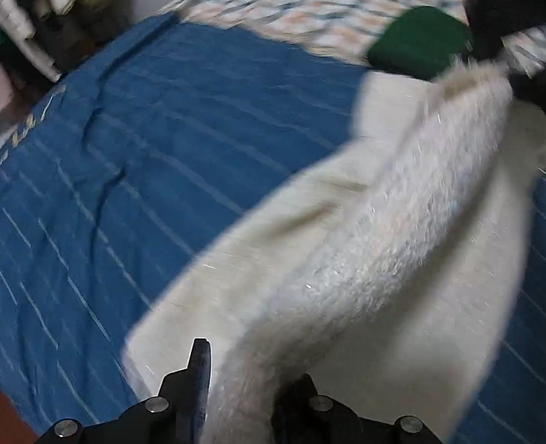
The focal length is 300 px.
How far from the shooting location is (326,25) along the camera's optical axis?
0.496m

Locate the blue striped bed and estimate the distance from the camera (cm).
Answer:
[140, 171], 34.0 cm

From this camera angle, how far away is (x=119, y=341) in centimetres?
23.3

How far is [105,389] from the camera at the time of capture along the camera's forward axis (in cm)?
20.6

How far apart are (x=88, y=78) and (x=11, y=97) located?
1.042 meters

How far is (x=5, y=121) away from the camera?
1.019 m

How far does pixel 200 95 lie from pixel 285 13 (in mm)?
331

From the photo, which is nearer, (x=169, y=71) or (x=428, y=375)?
(x=428, y=375)

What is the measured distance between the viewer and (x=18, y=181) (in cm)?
37.6

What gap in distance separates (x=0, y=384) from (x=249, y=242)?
1.160 feet

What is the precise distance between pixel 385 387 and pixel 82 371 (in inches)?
10.57

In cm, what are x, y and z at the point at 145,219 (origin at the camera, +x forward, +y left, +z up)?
(30.1, 13.5, 0.6)

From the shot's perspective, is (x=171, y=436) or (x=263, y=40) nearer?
(x=171, y=436)

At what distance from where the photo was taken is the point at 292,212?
0.868 ft

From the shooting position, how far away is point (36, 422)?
0.184 m

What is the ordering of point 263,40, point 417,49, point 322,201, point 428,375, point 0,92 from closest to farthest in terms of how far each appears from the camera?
point 428,375
point 322,201
point 417,49
point 263,40
point 0,92

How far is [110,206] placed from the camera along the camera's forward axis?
12.43 inches

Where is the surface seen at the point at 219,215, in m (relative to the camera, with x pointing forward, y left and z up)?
(0.295, 0.053, 0.007)

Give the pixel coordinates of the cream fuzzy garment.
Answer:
[398,249]
